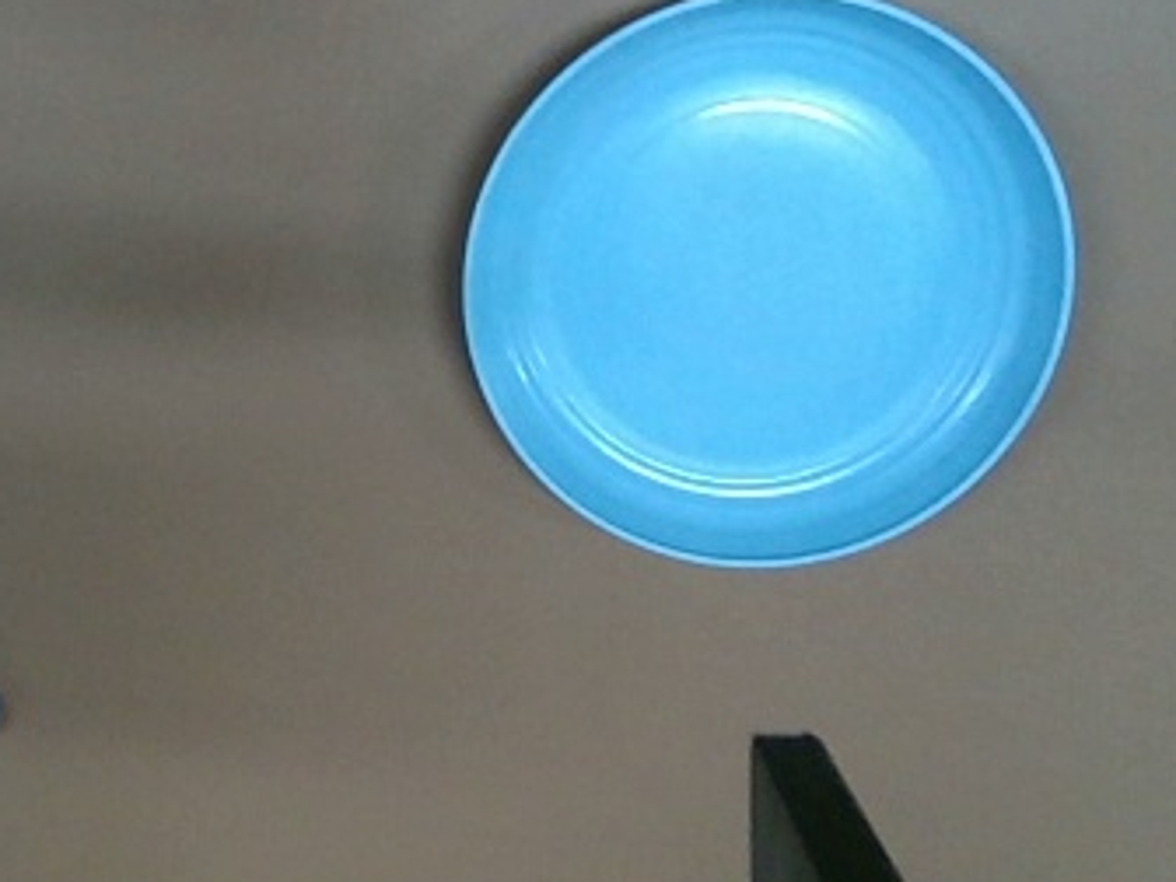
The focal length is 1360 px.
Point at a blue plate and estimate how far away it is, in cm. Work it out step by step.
Position in the image: (768, 292)
Opposite edges: (467, 276), (1072, 276)
Size in the image = 1072 - 467 = 605 px
True size ~ 19.6 cm
Distance from the camera = focal length * true size / size in the image = 1360 * 19.6 / 605 = 44.1 cm
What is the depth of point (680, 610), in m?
0.499
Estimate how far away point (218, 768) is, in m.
0.527
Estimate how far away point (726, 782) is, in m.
0.517
